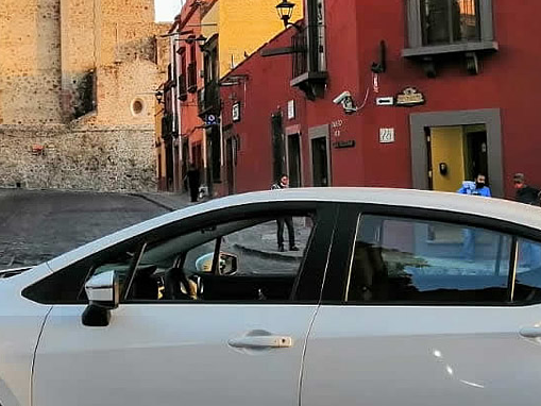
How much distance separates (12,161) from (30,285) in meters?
52.6

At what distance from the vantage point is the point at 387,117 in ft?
51.8

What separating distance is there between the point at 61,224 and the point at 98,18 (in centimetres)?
4579

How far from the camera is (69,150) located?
54.3 metres

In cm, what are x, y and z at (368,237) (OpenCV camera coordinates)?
(36, 13, 368)

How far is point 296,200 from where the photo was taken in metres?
3.81

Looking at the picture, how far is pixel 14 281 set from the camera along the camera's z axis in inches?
157

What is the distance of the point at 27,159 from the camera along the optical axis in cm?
5463

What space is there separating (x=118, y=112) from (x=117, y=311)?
2121 inches

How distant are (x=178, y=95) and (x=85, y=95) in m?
23.2

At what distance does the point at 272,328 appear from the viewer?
3.55 m

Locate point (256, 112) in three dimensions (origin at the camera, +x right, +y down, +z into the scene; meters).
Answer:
(-0.40, -2.60, 27.72)

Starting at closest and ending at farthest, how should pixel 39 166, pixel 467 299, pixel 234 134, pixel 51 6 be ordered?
pixel 467 299, pixel 234 134, pixel 39 166, pixel 51 6

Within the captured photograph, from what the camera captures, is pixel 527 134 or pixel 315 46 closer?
pixel 527 134

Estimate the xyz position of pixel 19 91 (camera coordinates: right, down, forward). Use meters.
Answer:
(-17.52, -7.74, 67.09)

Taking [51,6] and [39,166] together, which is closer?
[39,166]

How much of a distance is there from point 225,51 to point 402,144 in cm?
1975

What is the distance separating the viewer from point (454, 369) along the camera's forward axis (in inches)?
133

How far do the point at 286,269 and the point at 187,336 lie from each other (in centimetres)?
52

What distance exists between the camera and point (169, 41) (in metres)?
55.0

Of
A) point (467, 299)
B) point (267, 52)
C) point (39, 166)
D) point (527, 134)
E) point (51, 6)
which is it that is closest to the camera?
point (467, 299)

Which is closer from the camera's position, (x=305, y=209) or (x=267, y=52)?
(x=305, y=209)

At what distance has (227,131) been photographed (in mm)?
32973
